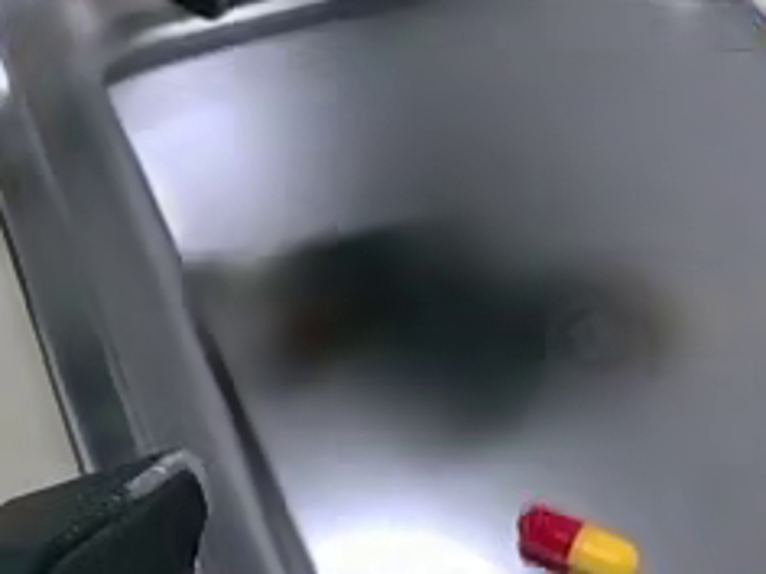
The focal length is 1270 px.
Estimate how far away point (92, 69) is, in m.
0.285
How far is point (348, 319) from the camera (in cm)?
24.7
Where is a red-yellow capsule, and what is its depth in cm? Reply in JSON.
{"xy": [563, 543], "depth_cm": 21.2}
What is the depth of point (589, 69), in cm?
29.6
